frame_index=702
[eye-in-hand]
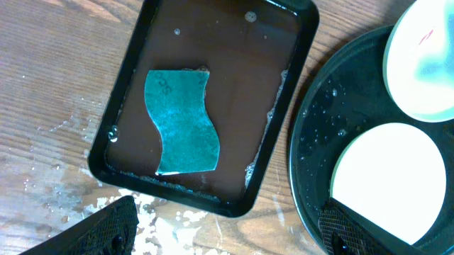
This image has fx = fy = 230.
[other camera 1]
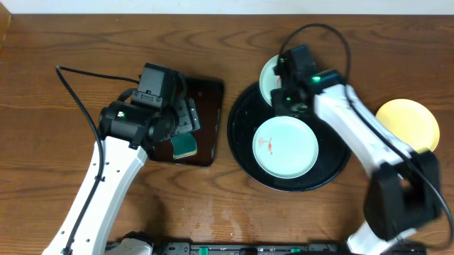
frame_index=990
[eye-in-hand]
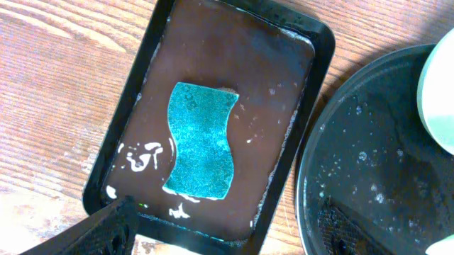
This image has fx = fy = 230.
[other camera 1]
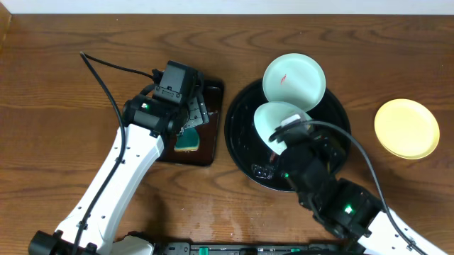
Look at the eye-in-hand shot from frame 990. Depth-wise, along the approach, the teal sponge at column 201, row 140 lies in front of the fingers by 15.8 centimeters.
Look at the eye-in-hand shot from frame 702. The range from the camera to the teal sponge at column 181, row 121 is 27.7 centimeters.
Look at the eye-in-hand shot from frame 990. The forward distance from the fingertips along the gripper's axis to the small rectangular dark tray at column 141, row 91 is 17.5 centimeters.
